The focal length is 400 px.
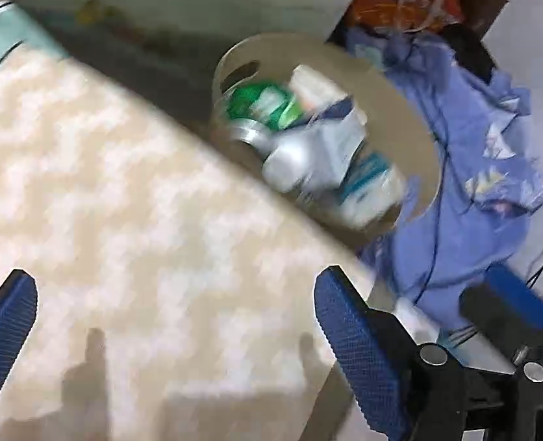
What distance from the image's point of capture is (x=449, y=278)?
0.568 m

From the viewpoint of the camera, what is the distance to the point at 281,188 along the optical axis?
281mm

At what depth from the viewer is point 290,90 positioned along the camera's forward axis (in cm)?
36.6

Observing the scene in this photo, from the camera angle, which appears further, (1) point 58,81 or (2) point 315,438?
(1) point 58,81

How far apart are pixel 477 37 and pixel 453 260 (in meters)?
0.564

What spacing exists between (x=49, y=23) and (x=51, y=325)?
41.0cm

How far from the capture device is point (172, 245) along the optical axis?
0.638 ft

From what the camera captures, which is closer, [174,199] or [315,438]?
[315,438]

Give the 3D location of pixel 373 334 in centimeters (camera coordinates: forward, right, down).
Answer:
(8.9, 2.4, 2.6)

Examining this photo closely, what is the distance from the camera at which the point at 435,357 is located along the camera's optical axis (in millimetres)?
80

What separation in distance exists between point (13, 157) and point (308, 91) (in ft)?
0.905

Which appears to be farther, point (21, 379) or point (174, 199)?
point (174, 199)

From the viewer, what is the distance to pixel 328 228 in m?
0.256

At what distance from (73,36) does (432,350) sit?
0.483 metres

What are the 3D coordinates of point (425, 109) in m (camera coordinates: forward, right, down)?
(0.633, 0.273, -0.178)

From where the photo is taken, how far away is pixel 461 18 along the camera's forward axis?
2.999ft

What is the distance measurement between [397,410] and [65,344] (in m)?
0.137

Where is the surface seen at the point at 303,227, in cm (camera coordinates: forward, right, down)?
(22.8, 1.8, 0.4)

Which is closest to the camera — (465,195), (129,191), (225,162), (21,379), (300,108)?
(21,379)

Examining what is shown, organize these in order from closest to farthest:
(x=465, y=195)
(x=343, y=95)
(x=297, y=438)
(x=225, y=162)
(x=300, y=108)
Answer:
(x=297, y=438)
(x=225, y=162)
(x=300, y=108)
(x=343, y=95)
(x=465, y=195)

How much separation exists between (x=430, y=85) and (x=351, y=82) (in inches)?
13.81

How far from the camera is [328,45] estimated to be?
381 mm

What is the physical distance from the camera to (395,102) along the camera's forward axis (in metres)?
0.388
